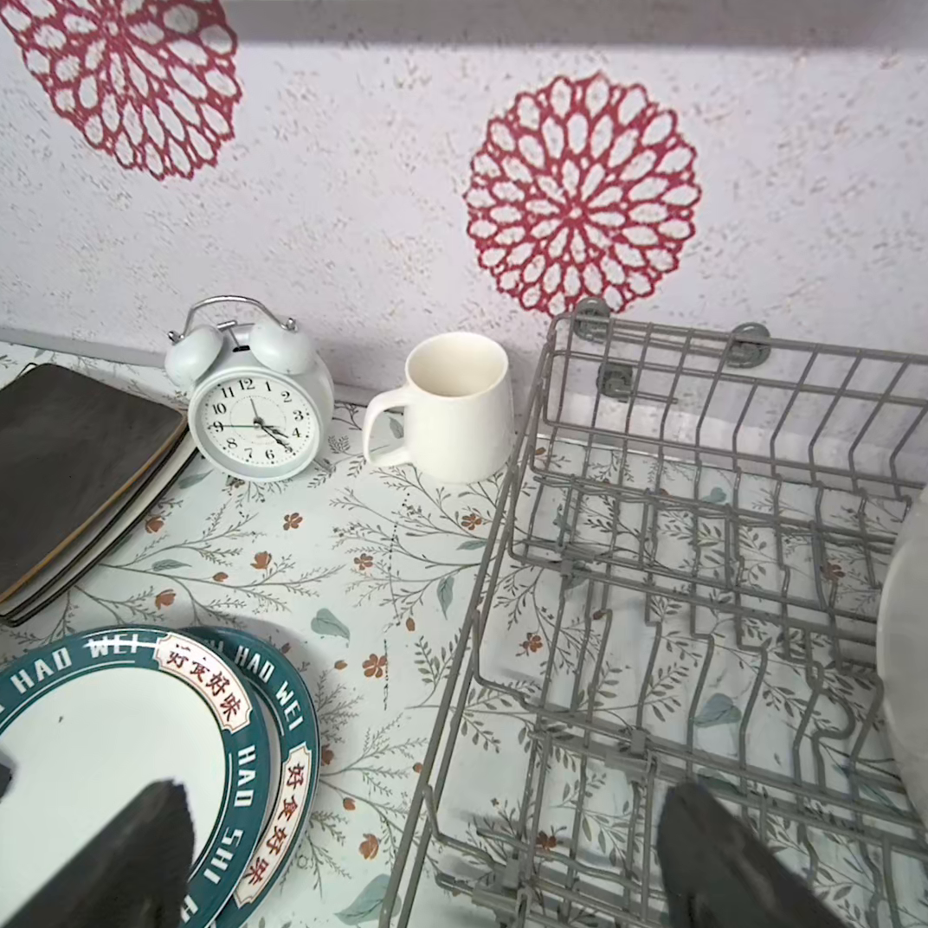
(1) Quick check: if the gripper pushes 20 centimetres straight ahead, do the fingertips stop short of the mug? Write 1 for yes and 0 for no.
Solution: 1
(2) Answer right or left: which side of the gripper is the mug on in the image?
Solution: right
